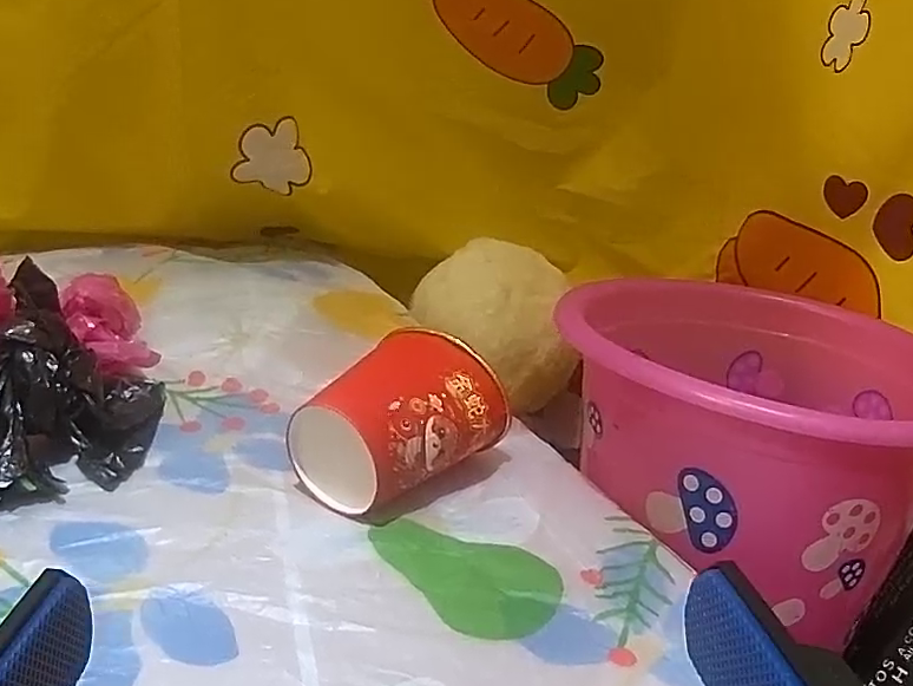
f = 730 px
The breadth of the small red cup at column 416, row 406 is about 0.060 m.
Measured from the camera, the pink bucket is 0.250 m away.
Based on the photo, the length of the small red cup at column 416, row 406 is estimated at 0.100 m.
The real-world distance between the pink bucket at column 770, row 432 and the small red cup at column 416, row 406 is approximately 0.146 m.
